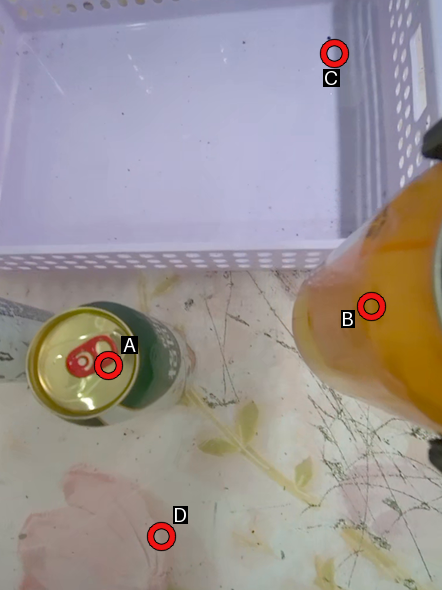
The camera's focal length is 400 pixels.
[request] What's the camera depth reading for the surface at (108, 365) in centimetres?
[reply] 19.2
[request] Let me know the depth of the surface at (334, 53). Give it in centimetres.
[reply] 33.5
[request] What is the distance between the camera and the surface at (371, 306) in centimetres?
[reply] 7.7
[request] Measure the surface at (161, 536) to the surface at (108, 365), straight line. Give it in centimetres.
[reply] 16.4
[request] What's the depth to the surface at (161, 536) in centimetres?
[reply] 28.1
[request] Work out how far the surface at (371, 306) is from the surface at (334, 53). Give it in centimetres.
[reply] 33.5
